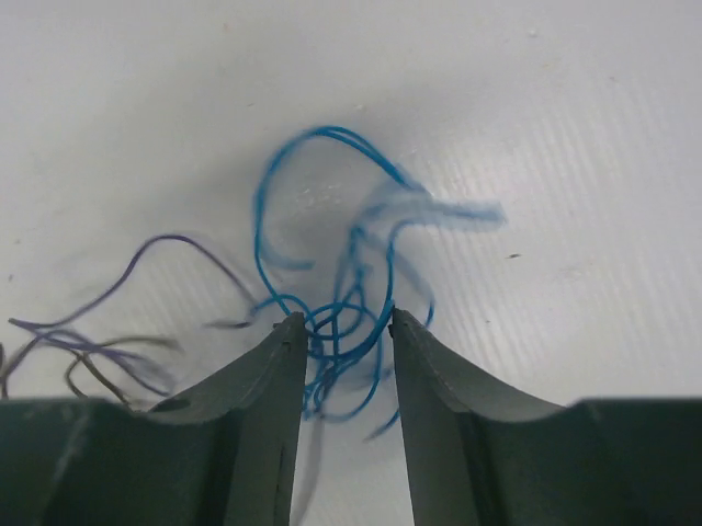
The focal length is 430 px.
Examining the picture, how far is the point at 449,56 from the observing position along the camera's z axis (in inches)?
6.38

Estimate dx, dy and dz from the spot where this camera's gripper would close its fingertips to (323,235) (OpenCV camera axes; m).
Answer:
(-0.010, -0.031, 0.024)

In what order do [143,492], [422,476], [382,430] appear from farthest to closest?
[382,430] > [422,476] > [143,492]

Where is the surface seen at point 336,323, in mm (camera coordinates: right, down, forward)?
(-7, 23, 178)

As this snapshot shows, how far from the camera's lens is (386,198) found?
0.170 m

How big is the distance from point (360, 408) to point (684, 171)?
15.9cm

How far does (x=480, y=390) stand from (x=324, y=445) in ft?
0.407

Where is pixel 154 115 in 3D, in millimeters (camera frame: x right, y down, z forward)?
(-79, -62, 170)

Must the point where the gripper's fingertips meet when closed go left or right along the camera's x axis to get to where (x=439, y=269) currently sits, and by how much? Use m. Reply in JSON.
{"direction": "right", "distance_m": 0.036}

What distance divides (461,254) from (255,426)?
0.121 m

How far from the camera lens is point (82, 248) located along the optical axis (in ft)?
0.587

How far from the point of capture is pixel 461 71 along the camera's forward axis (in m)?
0.162

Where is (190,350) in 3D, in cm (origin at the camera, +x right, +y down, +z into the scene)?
(-6.9, 3.5, 18.2)

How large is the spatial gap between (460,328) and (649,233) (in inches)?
3.25

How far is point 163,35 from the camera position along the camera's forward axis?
0.166 m

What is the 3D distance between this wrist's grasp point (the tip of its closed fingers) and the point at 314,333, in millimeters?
34

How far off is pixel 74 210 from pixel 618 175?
0.220m

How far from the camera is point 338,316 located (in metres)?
0.177

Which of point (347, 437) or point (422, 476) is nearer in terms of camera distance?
point (422, 476)

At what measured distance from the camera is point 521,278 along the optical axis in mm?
171

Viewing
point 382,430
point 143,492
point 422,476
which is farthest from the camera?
point 382,430

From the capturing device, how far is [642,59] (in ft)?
0.520

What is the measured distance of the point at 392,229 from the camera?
0.172m

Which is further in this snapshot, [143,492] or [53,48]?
[53,48]

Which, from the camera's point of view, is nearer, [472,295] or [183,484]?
[183,484]

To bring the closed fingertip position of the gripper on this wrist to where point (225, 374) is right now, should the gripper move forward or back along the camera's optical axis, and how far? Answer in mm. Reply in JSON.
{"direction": "back", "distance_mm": 58}

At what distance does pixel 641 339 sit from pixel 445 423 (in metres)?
0.146
